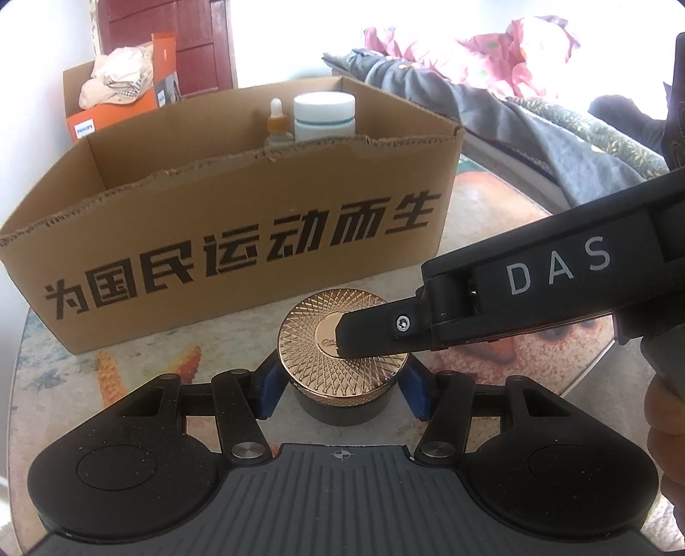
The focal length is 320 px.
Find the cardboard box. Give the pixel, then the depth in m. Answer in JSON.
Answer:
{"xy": [240, 239], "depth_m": 0.171}

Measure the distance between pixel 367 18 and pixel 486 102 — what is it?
1713 millimetres

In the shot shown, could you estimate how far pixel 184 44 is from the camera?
1.281 meters

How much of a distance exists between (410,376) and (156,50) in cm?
134.4

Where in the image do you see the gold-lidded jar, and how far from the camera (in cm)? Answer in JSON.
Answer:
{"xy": [342, 367], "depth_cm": 12.1}

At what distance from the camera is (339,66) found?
974 millimetres

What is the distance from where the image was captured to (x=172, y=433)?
61 mm

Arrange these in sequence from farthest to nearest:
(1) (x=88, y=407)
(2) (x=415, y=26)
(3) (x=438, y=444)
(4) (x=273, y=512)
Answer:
1. (2) (x=415, y=26)
2. (1) (x=88, y=407)
3. (3) (x=438, y=444)
4. (4) (x=273, y=512)

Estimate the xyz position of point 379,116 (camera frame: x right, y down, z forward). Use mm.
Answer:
(32, -150, 263)

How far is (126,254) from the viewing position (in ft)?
0.480

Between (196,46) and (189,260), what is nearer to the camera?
(189,260)

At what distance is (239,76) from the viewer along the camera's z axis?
1562mm

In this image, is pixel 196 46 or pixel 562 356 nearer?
pixel 562 356

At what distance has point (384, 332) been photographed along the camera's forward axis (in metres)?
0.102

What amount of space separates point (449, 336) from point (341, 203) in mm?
131

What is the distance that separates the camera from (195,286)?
0.596 feet

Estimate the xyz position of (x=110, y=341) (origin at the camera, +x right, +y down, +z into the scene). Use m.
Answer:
(-0.166, 0.043, 0.183)

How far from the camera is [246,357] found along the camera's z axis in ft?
0.617

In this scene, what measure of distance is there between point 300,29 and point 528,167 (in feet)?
5.879
